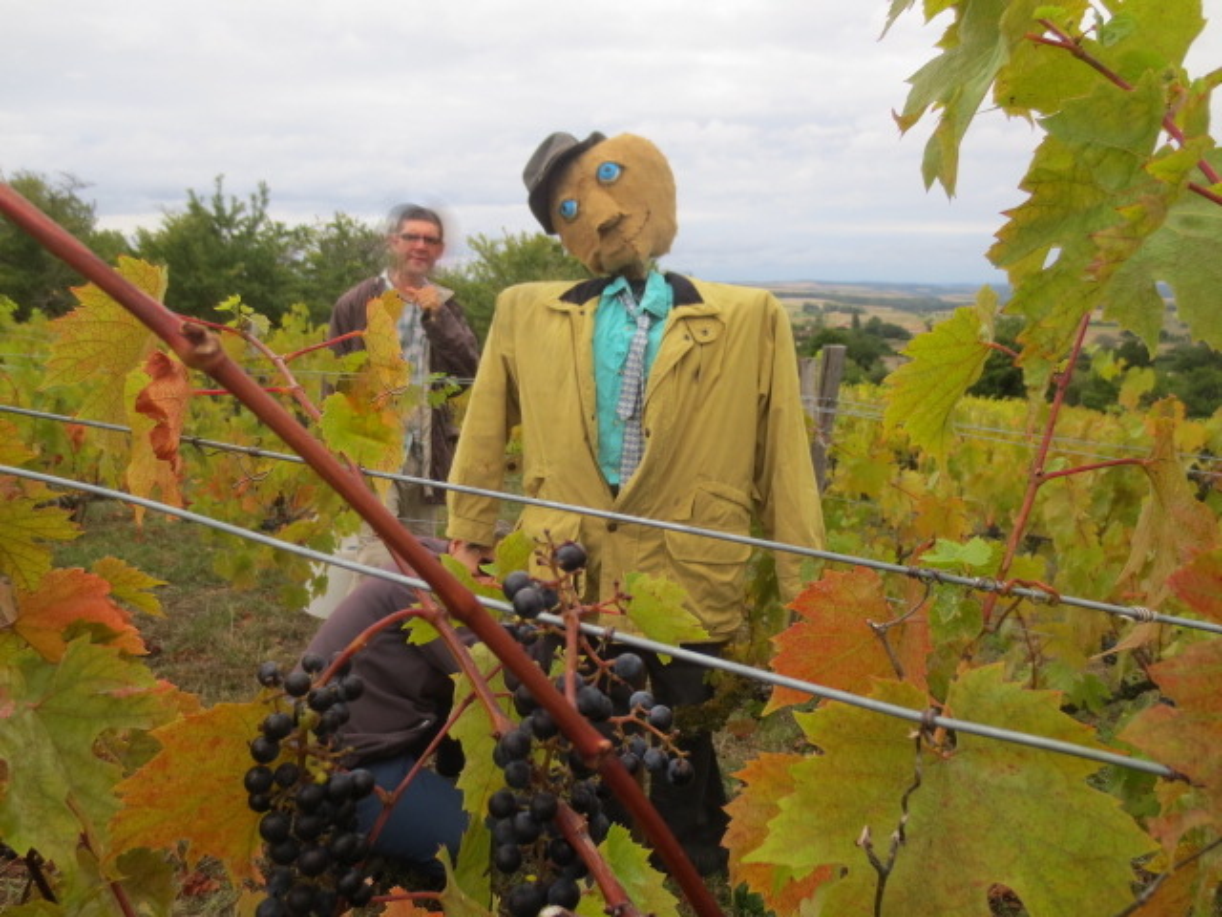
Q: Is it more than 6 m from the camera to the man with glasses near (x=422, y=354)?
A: Nope
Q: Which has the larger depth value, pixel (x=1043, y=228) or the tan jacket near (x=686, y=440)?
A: That's the tan jacket near (x=686, y=440).
